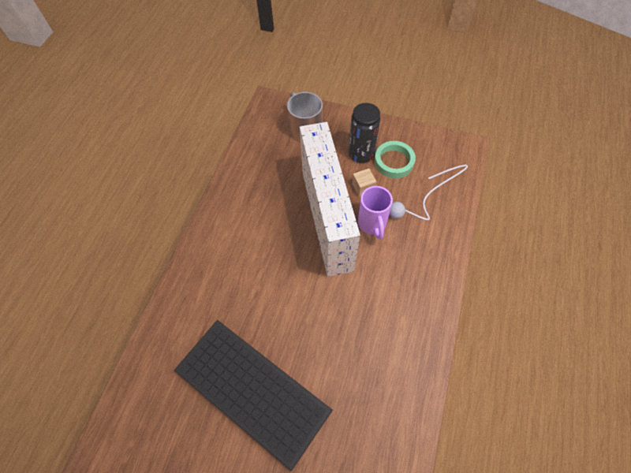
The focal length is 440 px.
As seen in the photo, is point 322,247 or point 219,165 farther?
point 219,165

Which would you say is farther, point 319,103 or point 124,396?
point 319,103

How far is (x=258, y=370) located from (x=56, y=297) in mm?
1491

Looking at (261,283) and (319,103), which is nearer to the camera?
(261,283)

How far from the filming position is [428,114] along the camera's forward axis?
2.402 m

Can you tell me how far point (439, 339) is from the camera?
915 millimetres

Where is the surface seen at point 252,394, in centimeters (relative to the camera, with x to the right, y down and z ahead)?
(-12.4, 30.8, 85.4)

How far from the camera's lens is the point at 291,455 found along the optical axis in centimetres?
80.5

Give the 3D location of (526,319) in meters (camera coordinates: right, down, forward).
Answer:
(0.900, 0.355, 1.871)

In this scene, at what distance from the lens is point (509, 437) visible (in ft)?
5.462

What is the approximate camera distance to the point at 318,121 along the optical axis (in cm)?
110.2

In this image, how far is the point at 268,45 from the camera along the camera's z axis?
2673 mm

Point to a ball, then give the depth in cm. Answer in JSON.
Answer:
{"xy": [397, 210], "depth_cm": 101.7}

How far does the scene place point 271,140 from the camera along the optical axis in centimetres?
116.3

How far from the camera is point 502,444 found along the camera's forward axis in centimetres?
165.4

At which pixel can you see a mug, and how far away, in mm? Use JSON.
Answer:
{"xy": [304, 109], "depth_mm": 1162}

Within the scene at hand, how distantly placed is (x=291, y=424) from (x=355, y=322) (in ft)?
0.792

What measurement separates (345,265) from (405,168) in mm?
315

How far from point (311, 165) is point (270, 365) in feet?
1.364
